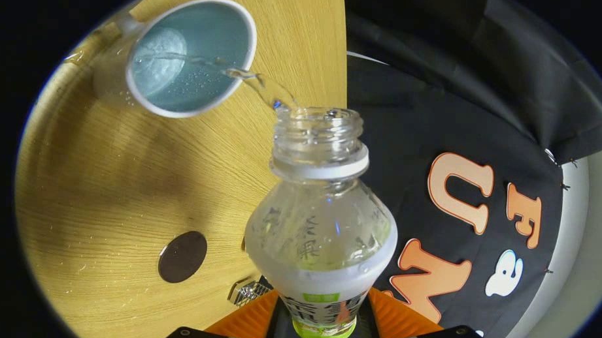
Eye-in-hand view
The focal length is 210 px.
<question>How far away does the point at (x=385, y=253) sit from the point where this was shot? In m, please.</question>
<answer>0.071 m</answer>
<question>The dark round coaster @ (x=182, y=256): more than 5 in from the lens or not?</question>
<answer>yep</answer>
